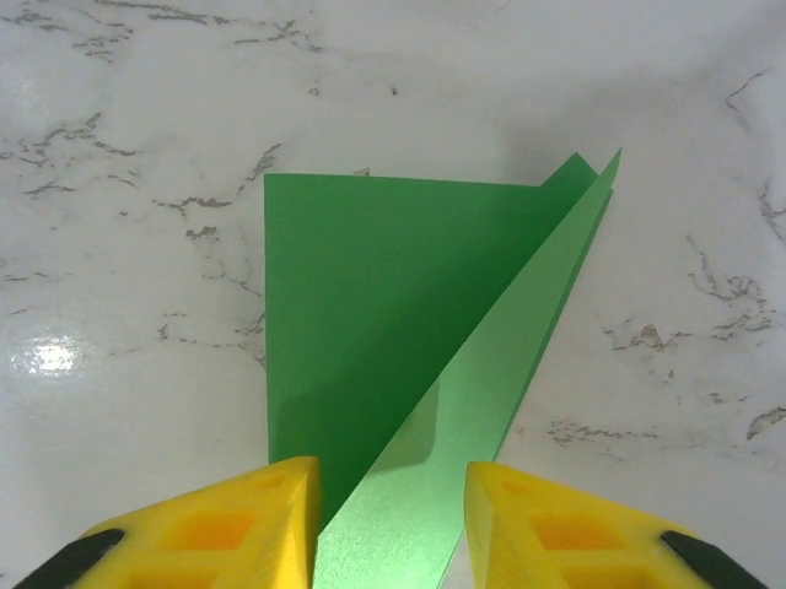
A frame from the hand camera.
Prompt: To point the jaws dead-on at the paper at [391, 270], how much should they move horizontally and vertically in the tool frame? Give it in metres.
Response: Left 0.001 metres, up 0.031 metres.

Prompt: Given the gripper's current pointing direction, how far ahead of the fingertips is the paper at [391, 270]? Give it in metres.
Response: Around 0.034 metres.

